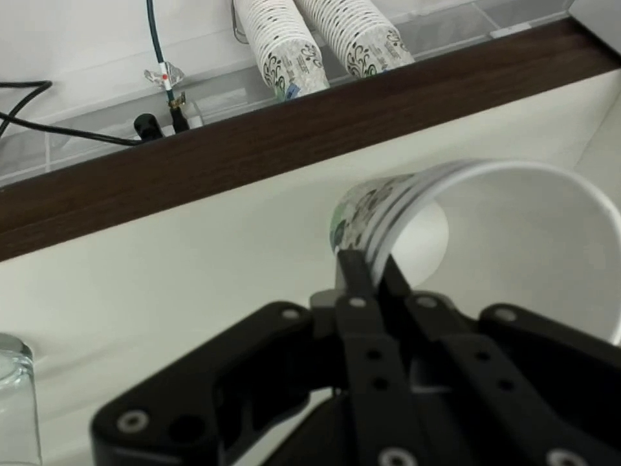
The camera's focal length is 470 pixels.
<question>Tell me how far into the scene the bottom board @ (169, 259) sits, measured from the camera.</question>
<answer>29.5 centimetres</answer>
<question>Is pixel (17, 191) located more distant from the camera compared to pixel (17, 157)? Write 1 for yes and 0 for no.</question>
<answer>0</answer>
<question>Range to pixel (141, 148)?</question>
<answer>28.9 centimetres</answer>
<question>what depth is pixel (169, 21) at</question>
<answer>86.6 centimetres</answer>
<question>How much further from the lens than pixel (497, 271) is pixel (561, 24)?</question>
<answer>10.9 centimetres</answer>
